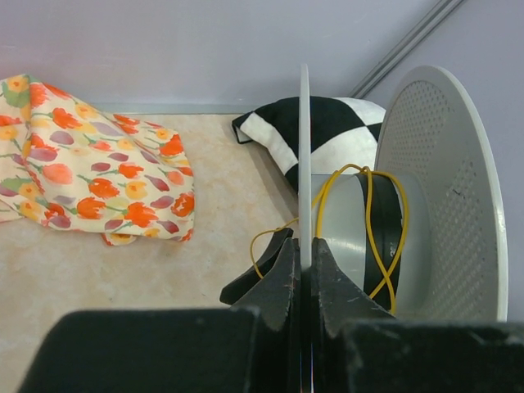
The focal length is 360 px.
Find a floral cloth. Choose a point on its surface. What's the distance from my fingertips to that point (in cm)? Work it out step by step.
Where the fingertips would meet: at (307, 242), depth: about 14.9 cm
Floral cloth: at (66, 165), depth: about 44.6 cm
Forward = object depth - fingertip depth = 44.6 - 14.9 = 29.7 cm
Right of the fingertips: about -30.7 cm
Down from the fingertips: about -5.8 cm
Distance = sqrt(forward^2 + right^2 + down^2) = sqrt(29.7^2 + (-30.7)^2 + (-5.8)^2) = 43.1 cm
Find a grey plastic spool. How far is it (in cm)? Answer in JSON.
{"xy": [433, 151], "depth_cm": 16.9}
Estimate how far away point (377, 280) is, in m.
0.166
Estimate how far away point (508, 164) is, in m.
0.758
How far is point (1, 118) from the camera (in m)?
0.461
